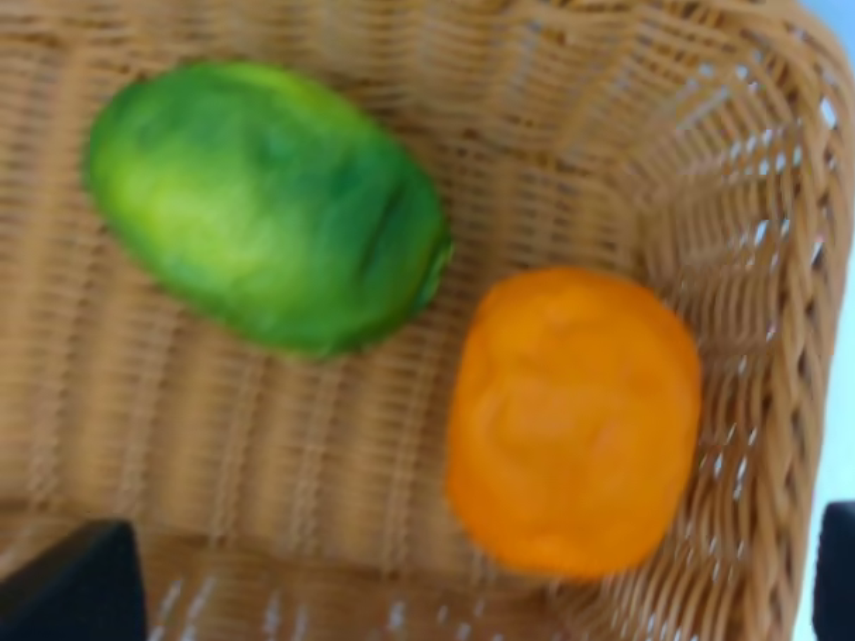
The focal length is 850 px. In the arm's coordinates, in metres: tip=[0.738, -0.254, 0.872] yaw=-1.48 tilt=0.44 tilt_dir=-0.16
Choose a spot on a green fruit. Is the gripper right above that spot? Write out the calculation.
Green fruit: at (269, 207)
Spot straight below the gripper: (412, 457)
Offset right in the image ≈ -0.035 m
Offset up in the image ≈ 0.062 m
Image right, in the arm's axes = (cos(yaw), sin(yaw)) = (cos(-1.48), sin(-1.48)) = (0.091, -0.996)
Image up, in the arm's axes = (-sin(yaw), cos(yaw)) = (0.996, 0.091)
Move = offset right × image right + offset up × image up = -0.035 × (0.091, -0.996) + 0.062 × (0.996, 0.091) = (0.059, 0.041) m
Goal = tip + move = (0.738, -0.254) + (0.059, 0.041) = (0.797, -0.213) m
Distance to move = √(0.059² + 0.041²) = 0.072 m
Lined up (within 0.02 m)? 0.072 ≥ 0.02, so no
